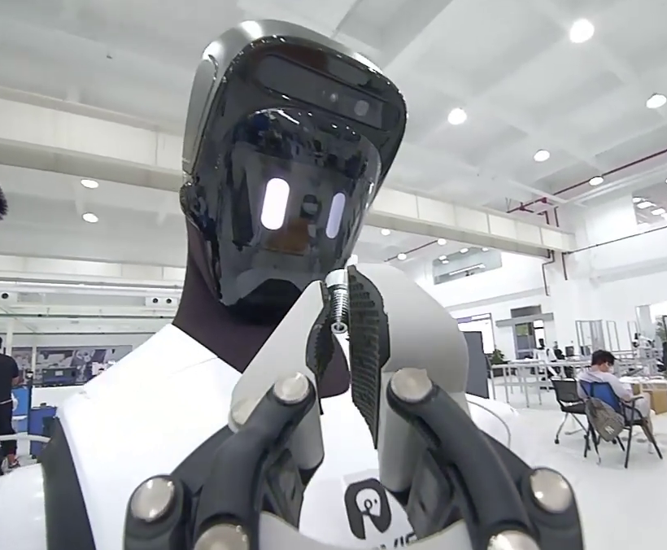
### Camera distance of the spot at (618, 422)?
283.8 centimeters.

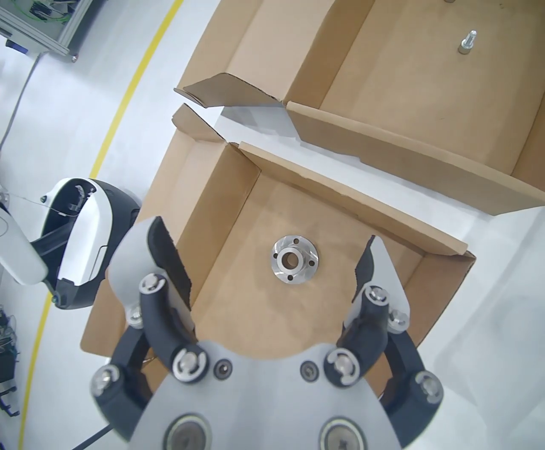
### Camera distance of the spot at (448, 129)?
19.0 centimeters.

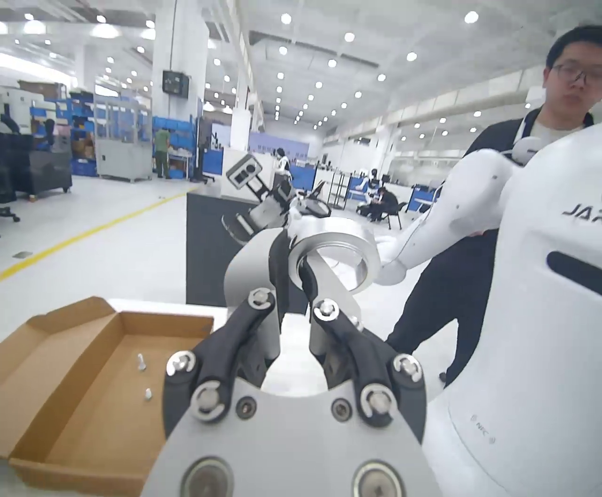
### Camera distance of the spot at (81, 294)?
157.6 centimeters.

